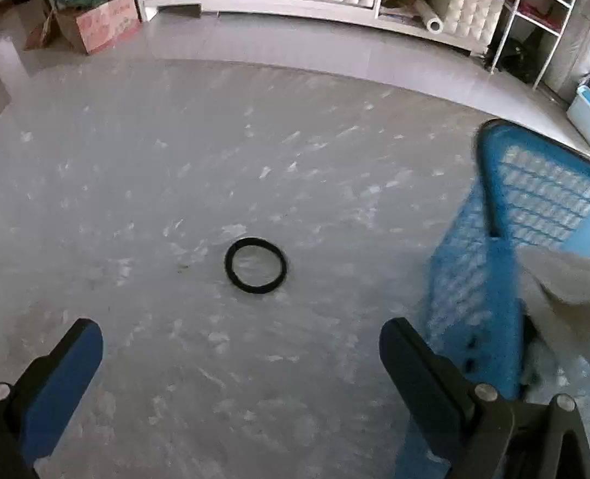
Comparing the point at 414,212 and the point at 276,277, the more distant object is the point at 414,212.
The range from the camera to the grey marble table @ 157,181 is 282 millimetres.
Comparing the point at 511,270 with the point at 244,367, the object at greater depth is the point at 244,367.
